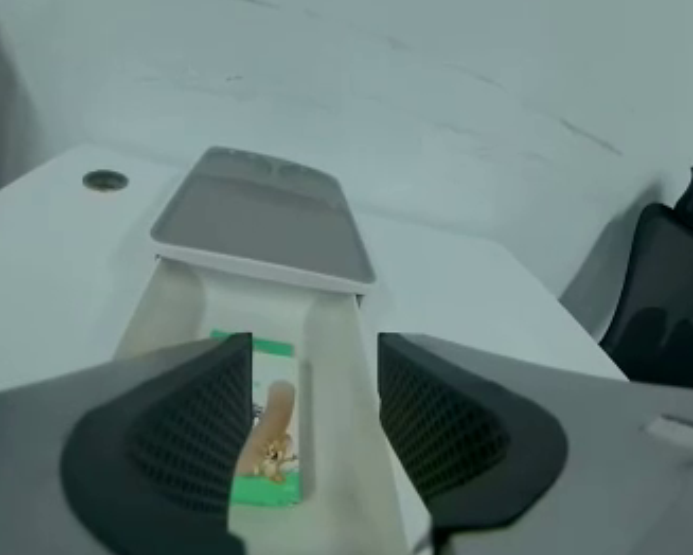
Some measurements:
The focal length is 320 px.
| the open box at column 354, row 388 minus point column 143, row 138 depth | -21.9 centimeters |
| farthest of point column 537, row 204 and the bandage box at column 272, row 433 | Point column 537, row 204 |
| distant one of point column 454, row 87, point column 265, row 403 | Point column 454, row 87 |
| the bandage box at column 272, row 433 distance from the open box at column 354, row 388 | 6.5 centimeters |
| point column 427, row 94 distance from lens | 49.7 centimeters |
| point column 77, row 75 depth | 35.6 centimeters |
